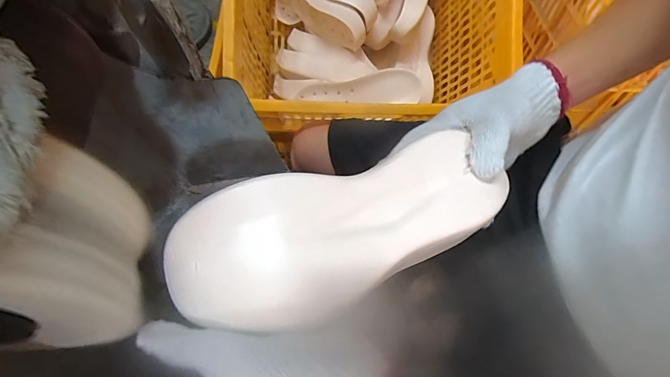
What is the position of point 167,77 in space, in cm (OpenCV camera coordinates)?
(-20.4, -13.5, 44.4)

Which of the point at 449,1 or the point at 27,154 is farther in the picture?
the point at 449,1

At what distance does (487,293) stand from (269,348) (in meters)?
0.251

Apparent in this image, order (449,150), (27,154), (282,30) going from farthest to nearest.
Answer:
(282,30) > (449,150) > (27,154)

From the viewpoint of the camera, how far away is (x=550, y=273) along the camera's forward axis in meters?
0.365

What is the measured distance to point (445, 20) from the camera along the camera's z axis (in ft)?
2.869

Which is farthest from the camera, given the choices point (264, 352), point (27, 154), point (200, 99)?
point (200, 99)

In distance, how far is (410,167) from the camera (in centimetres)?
29.4

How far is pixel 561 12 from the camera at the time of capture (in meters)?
0.687

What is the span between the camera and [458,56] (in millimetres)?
801

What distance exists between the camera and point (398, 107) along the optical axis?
57.9 cm

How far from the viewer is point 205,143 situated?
55.4 cm

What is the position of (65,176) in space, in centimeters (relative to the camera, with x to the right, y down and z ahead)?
(-13.2, -0.6, 17.9)

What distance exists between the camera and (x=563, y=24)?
679 millimetres

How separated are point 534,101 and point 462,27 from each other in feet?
1.741

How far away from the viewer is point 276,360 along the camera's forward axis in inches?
8.59

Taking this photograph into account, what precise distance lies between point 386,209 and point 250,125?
0.309 m

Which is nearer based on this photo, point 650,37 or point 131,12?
point 650,37

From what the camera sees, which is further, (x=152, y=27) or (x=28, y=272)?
(x=152, y=27)

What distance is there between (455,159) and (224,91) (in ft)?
0.991

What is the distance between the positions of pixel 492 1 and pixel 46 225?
718mm

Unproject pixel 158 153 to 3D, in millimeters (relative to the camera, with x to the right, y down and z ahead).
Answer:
(-277, -54, 573)

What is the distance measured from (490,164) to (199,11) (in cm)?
145.4
